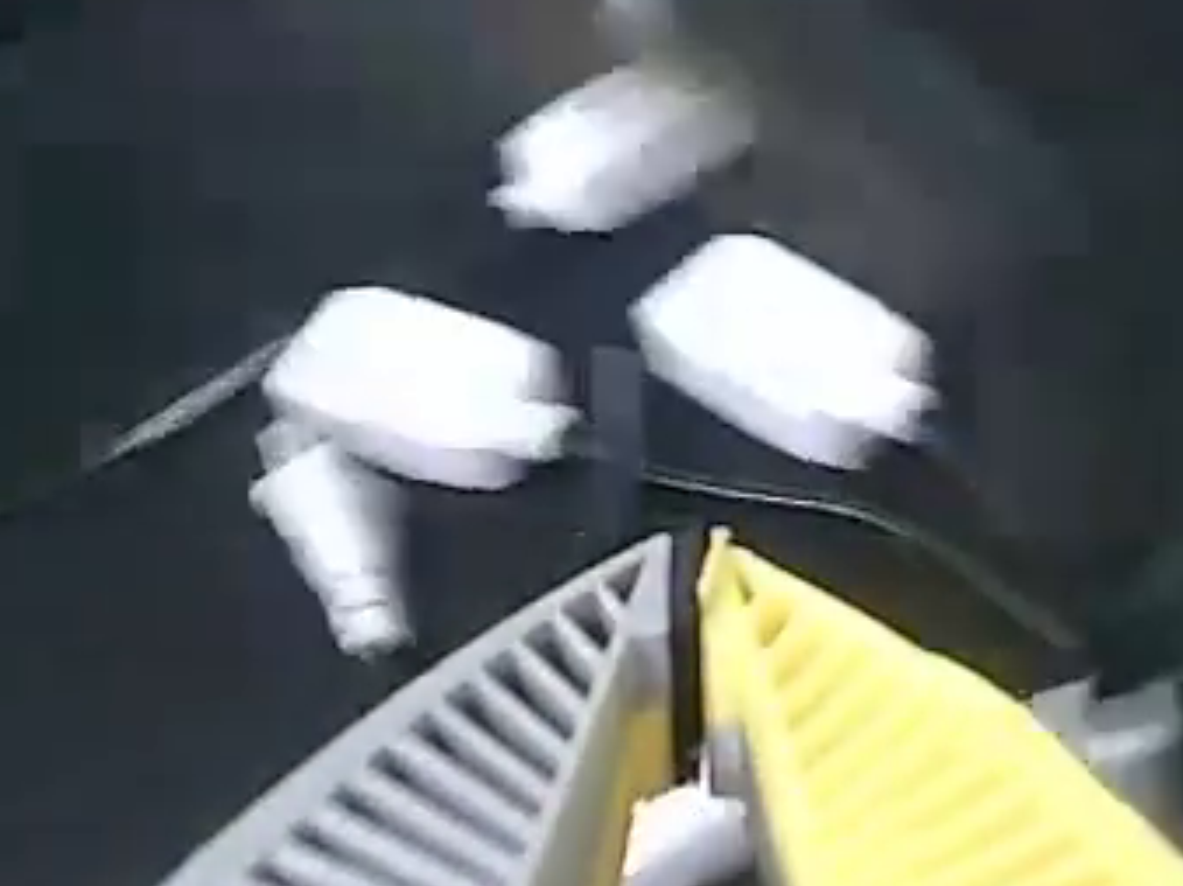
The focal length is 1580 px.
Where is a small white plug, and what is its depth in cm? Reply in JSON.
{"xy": [323, 502], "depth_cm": 30.9}
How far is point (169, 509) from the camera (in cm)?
32.8
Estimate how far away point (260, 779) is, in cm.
28.1
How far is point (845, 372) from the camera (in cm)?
29.9
